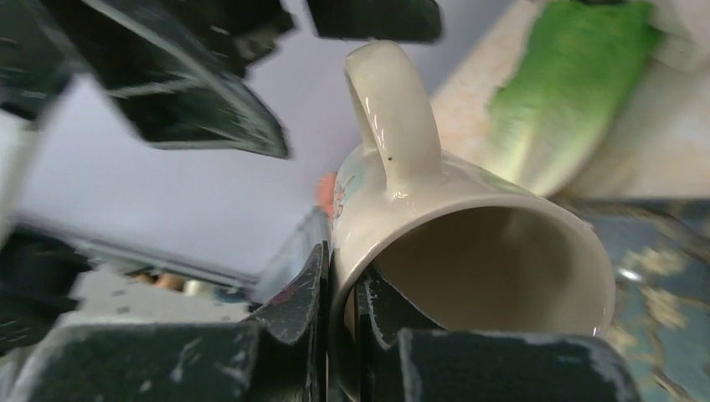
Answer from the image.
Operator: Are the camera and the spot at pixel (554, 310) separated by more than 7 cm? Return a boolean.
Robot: True
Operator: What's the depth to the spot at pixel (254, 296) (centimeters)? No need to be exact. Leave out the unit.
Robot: 84
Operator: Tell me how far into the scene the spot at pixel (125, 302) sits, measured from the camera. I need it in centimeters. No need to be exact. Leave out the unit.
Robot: 38
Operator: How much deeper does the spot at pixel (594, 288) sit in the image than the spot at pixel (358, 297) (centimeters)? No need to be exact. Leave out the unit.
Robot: 2
